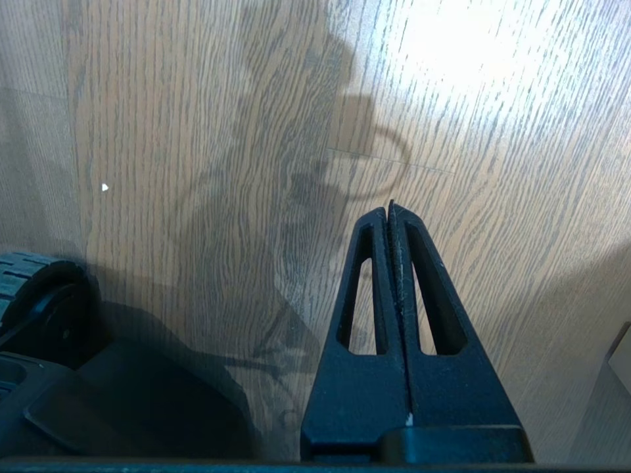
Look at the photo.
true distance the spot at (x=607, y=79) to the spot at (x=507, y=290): 0.227 m.
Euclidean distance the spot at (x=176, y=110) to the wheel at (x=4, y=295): 0.227 m.
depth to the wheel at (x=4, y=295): 0.398 m.
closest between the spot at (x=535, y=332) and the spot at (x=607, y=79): The spot at (x=607, y=79).
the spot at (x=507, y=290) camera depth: 0.446 m.
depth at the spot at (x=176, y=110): 0.415 m.
